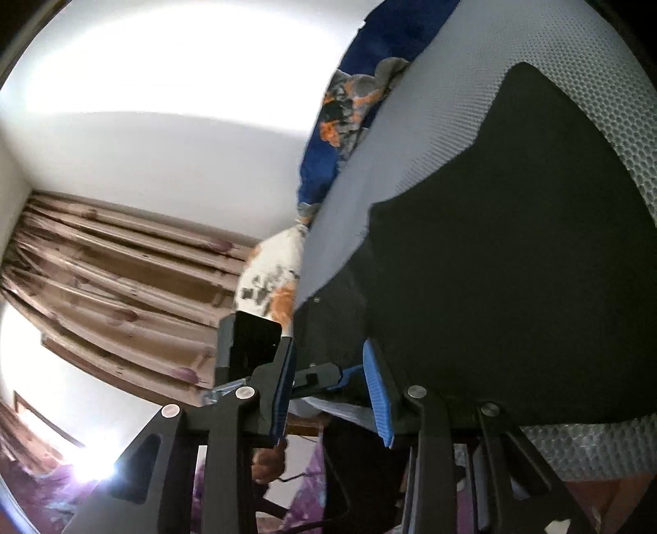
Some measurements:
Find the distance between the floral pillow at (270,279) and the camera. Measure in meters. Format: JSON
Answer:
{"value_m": 0.915}
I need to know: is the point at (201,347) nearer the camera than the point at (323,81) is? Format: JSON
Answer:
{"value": false}
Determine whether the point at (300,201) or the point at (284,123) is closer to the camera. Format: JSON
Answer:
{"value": "point at (284,123)"}
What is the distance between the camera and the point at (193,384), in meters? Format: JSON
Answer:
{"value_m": 0.975}
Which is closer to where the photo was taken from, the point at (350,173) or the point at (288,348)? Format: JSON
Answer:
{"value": "point at (288,348)"}
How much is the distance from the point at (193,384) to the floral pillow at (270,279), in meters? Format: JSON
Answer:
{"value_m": 0.638}
